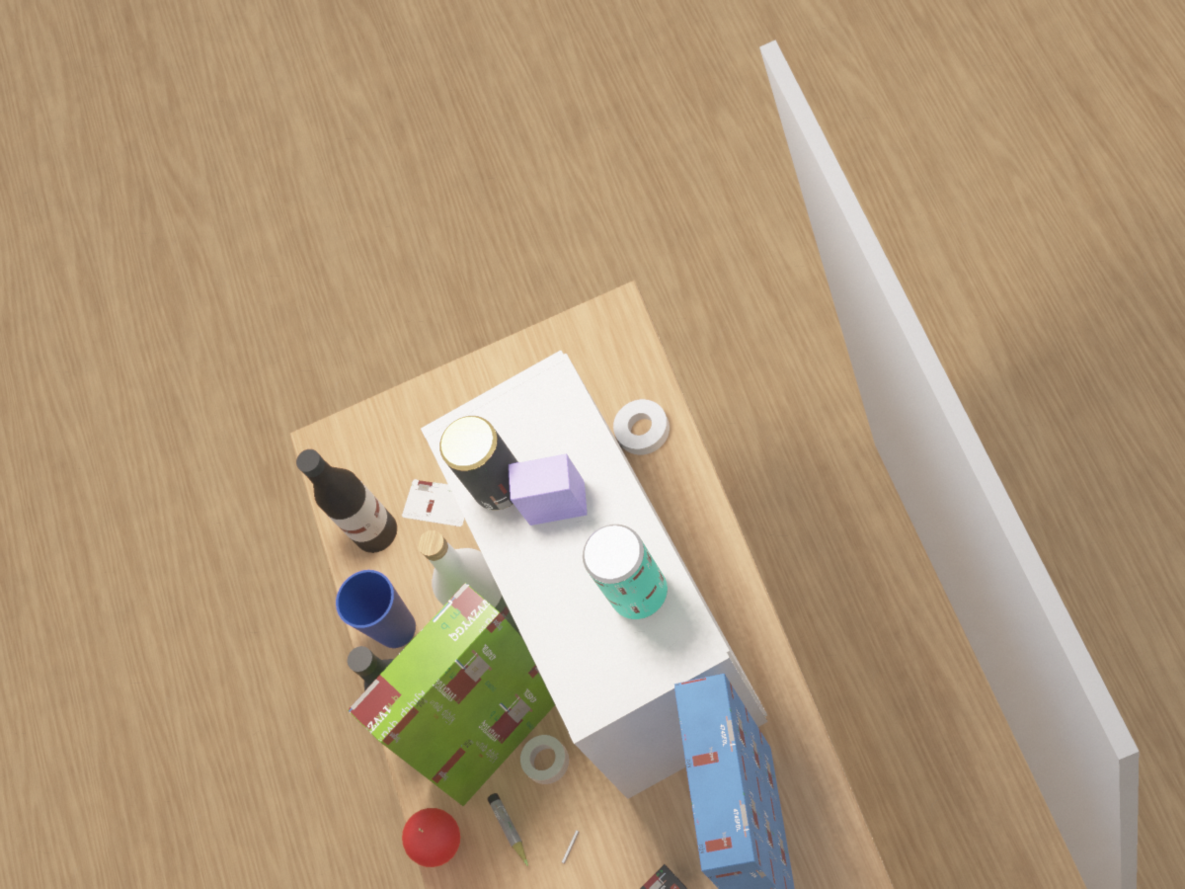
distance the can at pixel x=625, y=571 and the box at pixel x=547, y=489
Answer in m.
Approximately 0.16 m
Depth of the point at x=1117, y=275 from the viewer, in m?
Approximately 3.22 m
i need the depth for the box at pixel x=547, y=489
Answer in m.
Approximately 2.05 m
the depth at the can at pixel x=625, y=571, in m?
Approximately 1.93 m
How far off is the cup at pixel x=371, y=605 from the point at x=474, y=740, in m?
Approximately 0.27 m
